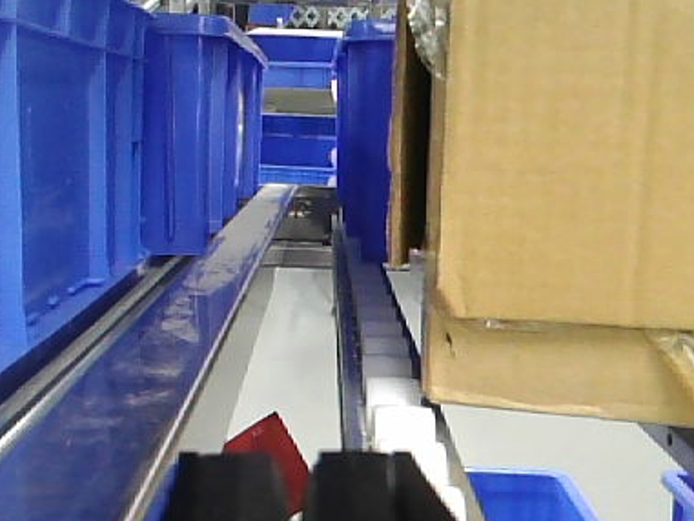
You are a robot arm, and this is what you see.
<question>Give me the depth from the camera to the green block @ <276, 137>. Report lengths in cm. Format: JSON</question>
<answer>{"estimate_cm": null}</answer>
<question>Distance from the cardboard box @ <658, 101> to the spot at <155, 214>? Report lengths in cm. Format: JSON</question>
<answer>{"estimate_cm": 40.8}</answer>
